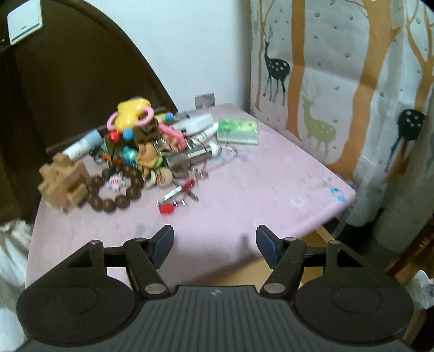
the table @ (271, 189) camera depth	0.26 m.
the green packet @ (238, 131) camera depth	0.34 m.
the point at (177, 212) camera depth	0.24 m.
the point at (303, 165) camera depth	0.29 m.
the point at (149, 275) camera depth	0.07 m.
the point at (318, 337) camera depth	0.04 m.
